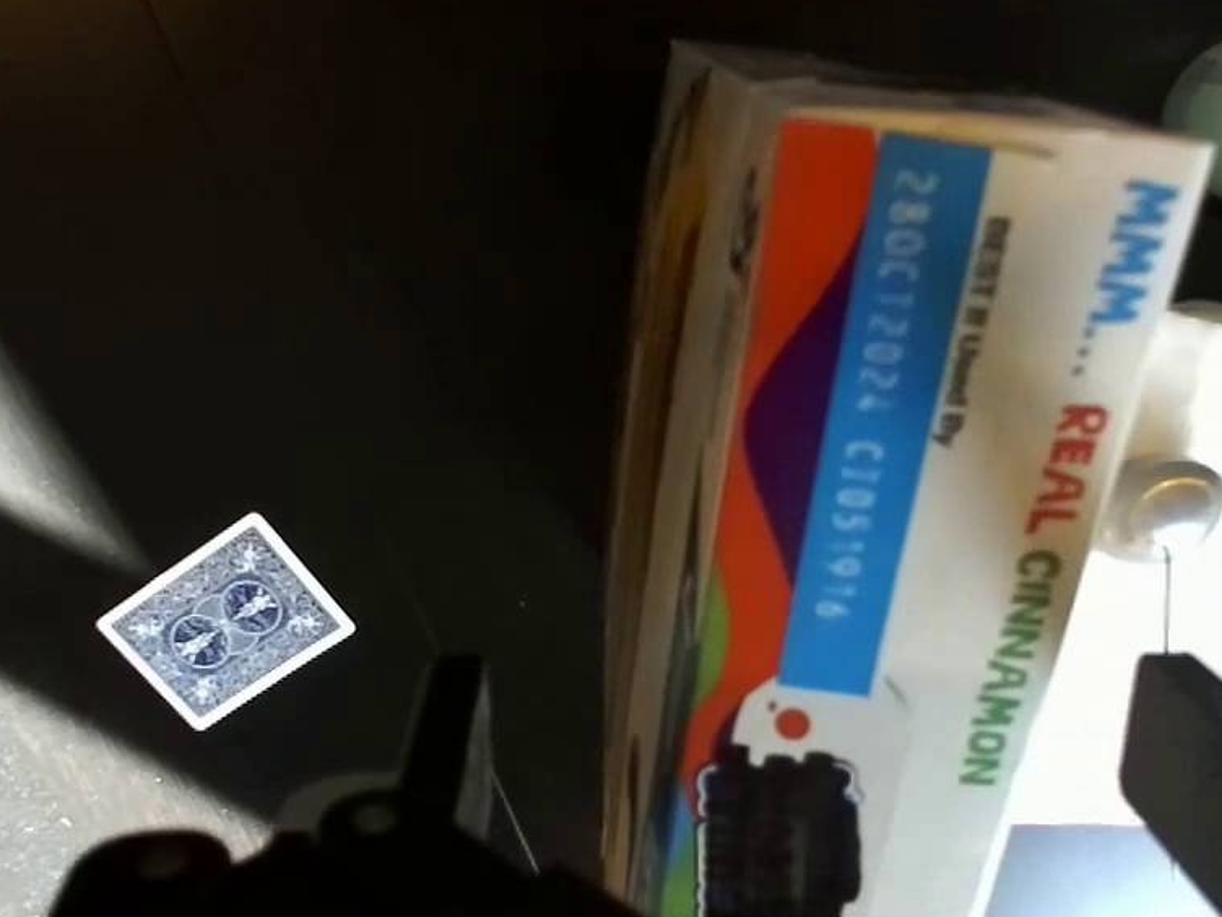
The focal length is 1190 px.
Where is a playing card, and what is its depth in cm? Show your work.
Pixel: (228, 623)
Opposite edges: (181, 561), (268, 687)
Apparent span = √((268 − 181)² + (687 − 561)²) = 153 px
True span ≈ 6.4 cm
Distance from the camera = focal length × true span / apparent span = 1190 × 6.4 / 153 = 49.8 cm
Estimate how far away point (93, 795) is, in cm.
53.0
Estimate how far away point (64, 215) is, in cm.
42.2
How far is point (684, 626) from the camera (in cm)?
16.4
